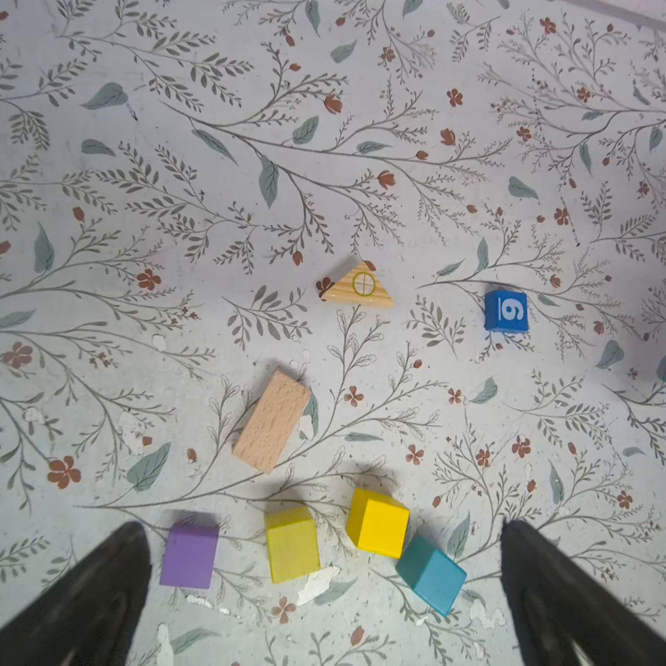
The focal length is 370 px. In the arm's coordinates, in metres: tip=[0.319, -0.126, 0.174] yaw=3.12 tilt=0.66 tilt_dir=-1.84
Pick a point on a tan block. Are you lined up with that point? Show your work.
Tan block: at (271, 421)
Where the gripper would land if lowered vertically: (280, 454)
Gap right in the picture ≈ -0.006 m
Gap up in the picture ≈ 0.020 m
Picture right, in the arm's axes = (cos(yaw), sin(yaw)) = (cos(3.12), sin(3.12)) = (-1.000, 0.022)
Picture up, in the arm's axes = (-sin(yaw), cos(yaw)) = (-0.022, -1.000)
Move = gap right · picture right + gap up · picture up = -0.006 · (-1.000, 0.022) + 0.020 · (-0.022, -1.000) = (0.006, -0.020) m
New position = tip + move = (0.319, -0.126) + (0.006, -0.020) = (0.325, -0.146) m
Length of the move = √(0.006² + (-0.020)²) = 0.021 m
Lined up (within 0.02 m)? 0.021 ≥ 0.02, so no
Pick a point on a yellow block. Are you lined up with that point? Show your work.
Yellow block: at (291, 541)
Where the gripper would land if lowered vertically: (280, 454)
Gap right in the picture ≈ 0.006 m
Gap up in the picture ≈ -0.047 m
Picture right, in the arm's axes = (cos(yaw), sin(yaw)) = (cos(3.12), sin(3.12)) = (-1.000, 0.022)
Picture up, in the arm's axes = (-sin(yaw), cos(yaw)) = (-0.022, -1.000)
Move = gap right · picture right + gap up · picture up = 0.006 · (-1.000, 0.022) + (-0.047) · (-0.022, -1.000) = (-0.005, 0.047) m
New position = tip + move = (0.319, -0.126) + (-0.005, 0.047) = (0.314, -0.079) m
Length of the move = √((-0.005)² + 0.047²) = 0.047 m
Lined up (within 0.02 m)? 0.047 ≥ 0.02, so no
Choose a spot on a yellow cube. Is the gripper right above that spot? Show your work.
Yellow cube: at (378, 530)
Where the gripper would land if lowered vertically: (280, 454)
Gap right in the picture ≈ 0.063 m
Gap up in the picture ≈ -0.046 m
Picture right, in the arm's axes = (cos(yaw), sin(yaw)) = (cos(3.12), sin(3.12)) = (-1.000, 0.022)
Picture up, in the arm's axes = (-sin(yaw), cos(yaw)) = (-0.022, -1.000)
Move = gap right · picture right + gap up · picture up = 0.063 · (-1.000, 0.022) + (-0.046) · (-0.022, -1.000) = (-0.062, 0.047) m
New position = tip + move = (0.319, -0.126) + (-0.062, 0.047) = (0.257, -0.079) m
Length of the move = √((-0.062)² + 0.047²) = 0.078 m
Lined up (within 0.02 m)? 0.078 ≥ 0.02, so no
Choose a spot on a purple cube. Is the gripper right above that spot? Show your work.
Purple cube: at (190, 551)
Where the gripper would land if lowered vertically: (280, 454)
Gap right in the picture ≈ -0.055 m
Gap up in the picture ≈ -0.052 m
Picture right, in the arm's axes = (cos(yaw), sin(yaw)) = (cos(3.12), sin(3.12)) = (-1.000, 0.022)
Picture up, in the arm's axes = (-sin(yaw), cos(yaw)) = (-0.022, -1.000)
Move = gap right · picture right + gap up · picture up = -0.055 · (-1.000, 0.022) + (-0.052) · (-0.022, -1.000) = (0.056, 0.051) m
New position = tip + move = (0.319, -0.126) + (0.056, 0.051) = (0.375, -0.075) m
Length of the move = √(0.056² + 0.051²) = 0.076 m
Lined up (within 0.02 m)? 0.076 ≥ 0.02, so no
